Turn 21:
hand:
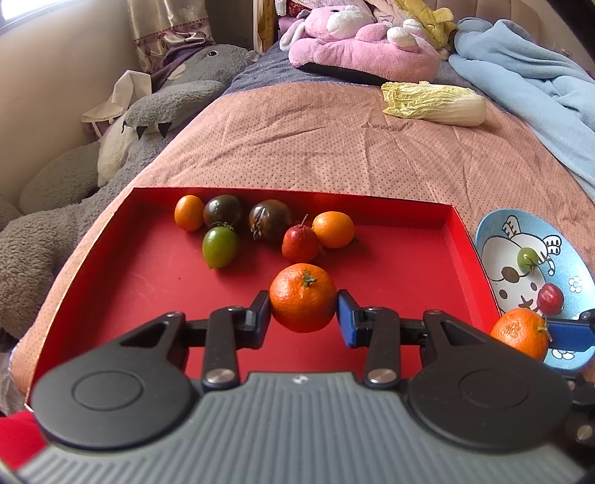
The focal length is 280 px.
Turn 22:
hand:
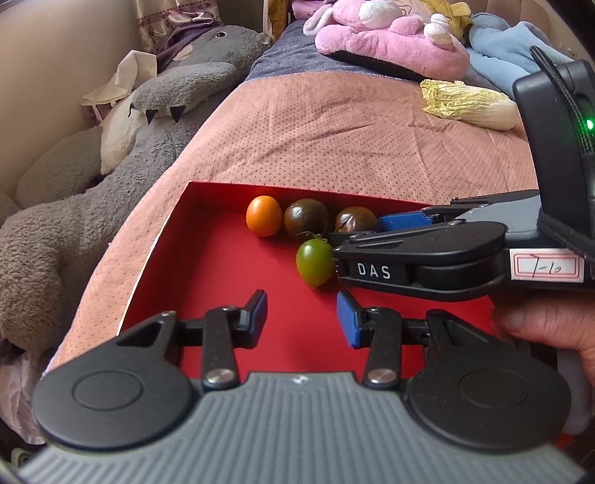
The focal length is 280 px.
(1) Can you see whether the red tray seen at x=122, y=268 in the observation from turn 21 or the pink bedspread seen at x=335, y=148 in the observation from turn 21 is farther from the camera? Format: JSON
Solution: {"result": "pink bedspread"}
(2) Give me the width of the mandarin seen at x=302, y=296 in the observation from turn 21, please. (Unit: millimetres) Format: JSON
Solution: {"result_mm": 35}
